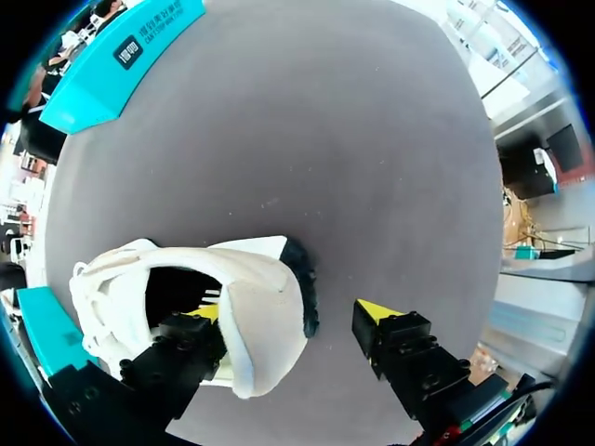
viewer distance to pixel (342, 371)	16.4 centimetres
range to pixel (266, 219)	17.5 centimetres
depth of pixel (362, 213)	17.5 centimetres
